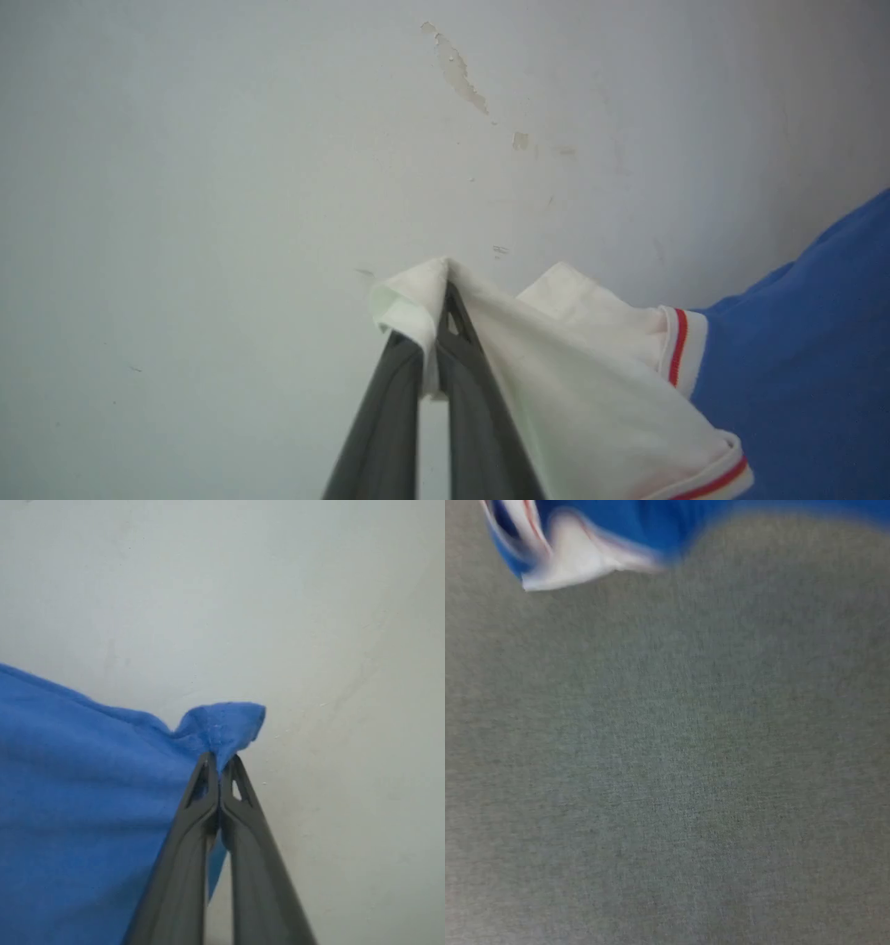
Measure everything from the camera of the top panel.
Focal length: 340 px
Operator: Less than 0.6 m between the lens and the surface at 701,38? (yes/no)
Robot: yes
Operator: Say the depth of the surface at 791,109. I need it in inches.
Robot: The depth is 12.9 in.
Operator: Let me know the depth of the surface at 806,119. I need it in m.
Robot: Depth: 0.331 m.
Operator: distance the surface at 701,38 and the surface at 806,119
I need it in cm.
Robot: Roughly 14.9 cm in a straight line.
